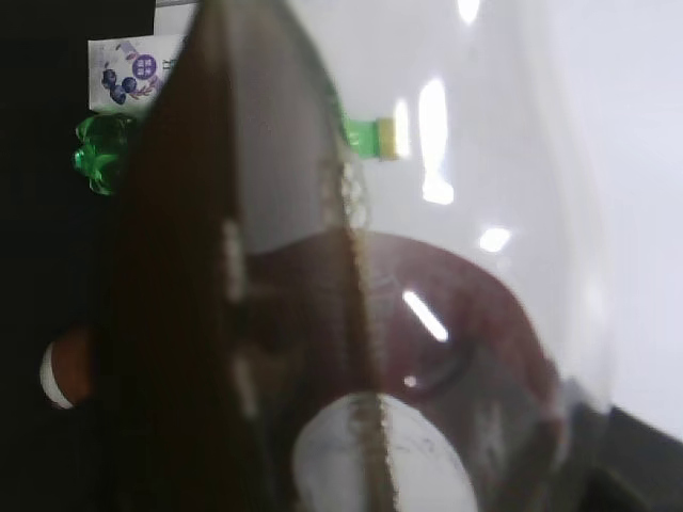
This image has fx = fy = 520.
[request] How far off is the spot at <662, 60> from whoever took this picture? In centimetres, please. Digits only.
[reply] 39.6
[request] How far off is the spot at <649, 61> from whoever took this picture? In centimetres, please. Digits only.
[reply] 39.9
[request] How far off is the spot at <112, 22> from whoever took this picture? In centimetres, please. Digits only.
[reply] 44.6
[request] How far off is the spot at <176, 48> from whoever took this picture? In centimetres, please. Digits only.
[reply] 40.7
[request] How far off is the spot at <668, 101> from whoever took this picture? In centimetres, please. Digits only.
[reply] 39.4
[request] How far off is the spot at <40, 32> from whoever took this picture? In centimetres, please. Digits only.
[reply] 35.8
